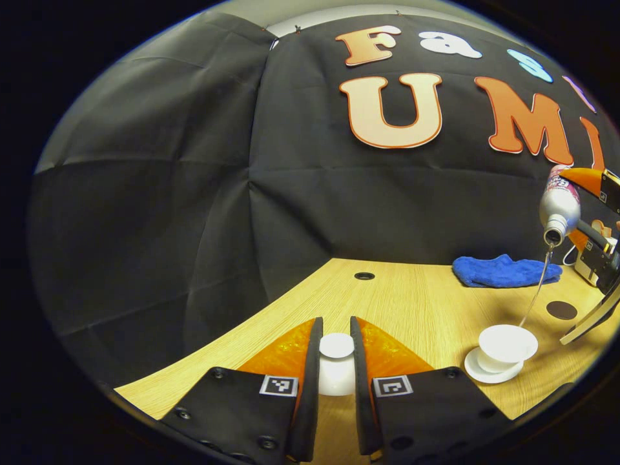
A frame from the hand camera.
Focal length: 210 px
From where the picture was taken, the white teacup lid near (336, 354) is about 93 millimeters away.
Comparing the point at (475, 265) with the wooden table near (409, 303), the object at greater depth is the point at (475, 265).
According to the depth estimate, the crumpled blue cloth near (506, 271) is 355 millimeters from the camera.
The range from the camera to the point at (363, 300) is 393 millimeters.
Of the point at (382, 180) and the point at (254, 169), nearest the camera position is the point at (382, 180).
